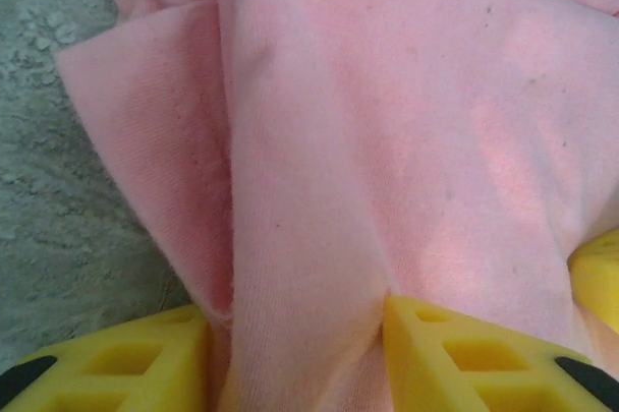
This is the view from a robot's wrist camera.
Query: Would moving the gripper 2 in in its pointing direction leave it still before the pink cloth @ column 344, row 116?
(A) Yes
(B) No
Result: B
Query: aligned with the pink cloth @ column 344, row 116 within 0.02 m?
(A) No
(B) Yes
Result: A
